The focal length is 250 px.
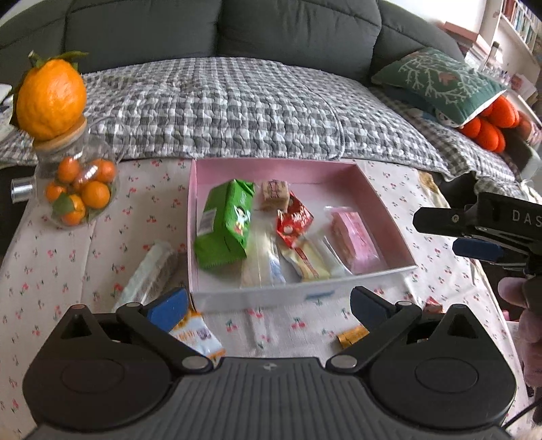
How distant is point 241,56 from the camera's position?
0.664 metres

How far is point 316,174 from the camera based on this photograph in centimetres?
37.6

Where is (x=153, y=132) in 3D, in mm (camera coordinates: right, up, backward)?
(-179, 152, -345)

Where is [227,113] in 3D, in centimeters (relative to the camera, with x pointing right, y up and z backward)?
(-6.7, 19.2, -37.9)

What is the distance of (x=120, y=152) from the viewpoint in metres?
0.334

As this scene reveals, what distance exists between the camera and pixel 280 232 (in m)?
0.284

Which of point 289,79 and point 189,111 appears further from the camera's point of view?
point 289,79

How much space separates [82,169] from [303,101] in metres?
0.406

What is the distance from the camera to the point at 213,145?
1.210 feet

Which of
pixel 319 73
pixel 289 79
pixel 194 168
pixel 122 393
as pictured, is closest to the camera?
pixel 122 393

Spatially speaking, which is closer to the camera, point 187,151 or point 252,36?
point 187,151

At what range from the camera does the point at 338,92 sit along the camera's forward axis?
58.6 cm

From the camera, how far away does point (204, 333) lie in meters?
0.216

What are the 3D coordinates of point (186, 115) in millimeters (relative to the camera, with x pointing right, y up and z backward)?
(-132, 183, -360)

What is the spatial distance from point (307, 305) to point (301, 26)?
825mm

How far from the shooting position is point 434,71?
1.831ft

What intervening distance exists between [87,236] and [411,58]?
3.511ft

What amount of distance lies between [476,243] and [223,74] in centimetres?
60.9

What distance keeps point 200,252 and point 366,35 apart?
0.957m

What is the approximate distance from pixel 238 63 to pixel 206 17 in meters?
0.231

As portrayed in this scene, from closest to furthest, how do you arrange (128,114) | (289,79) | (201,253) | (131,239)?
(201,253)
(131,239)
(128,114)
(289,79)

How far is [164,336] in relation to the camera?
0.071 metres

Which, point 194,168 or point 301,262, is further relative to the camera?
point 194,168
